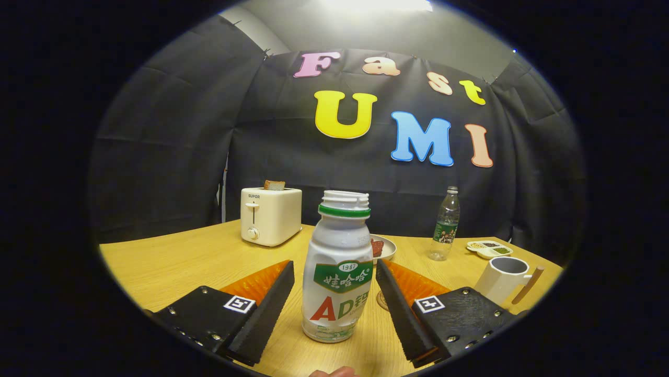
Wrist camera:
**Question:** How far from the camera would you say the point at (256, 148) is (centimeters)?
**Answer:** 76.6 centimetres

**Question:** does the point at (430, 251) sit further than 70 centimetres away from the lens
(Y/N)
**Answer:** N

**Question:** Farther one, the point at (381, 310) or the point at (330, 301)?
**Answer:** The point at (381, 310)

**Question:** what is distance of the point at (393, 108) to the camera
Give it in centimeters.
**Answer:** 73.1 centimetres

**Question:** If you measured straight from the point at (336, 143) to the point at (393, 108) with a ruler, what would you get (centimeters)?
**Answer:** 36.8 centimetres

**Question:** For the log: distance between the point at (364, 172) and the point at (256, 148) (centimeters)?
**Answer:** 54.7 centimetres

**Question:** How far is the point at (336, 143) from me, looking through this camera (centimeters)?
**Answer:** 74.9 centimetres

